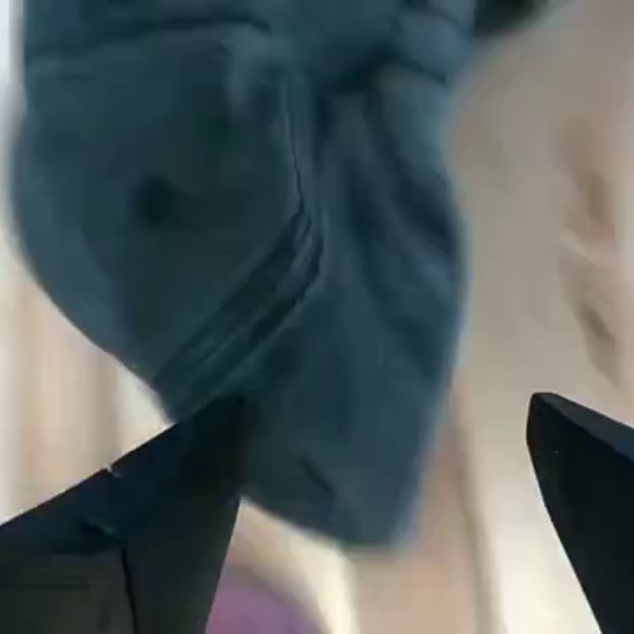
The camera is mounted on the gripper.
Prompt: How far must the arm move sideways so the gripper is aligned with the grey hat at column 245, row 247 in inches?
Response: Maybe 1.2 in left.

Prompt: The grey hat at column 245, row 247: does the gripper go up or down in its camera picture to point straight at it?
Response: Shift up, then it points at the grey hat at column 245, row 247.

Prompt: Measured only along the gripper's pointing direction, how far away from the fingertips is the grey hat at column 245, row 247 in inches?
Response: 1.1 in forward.

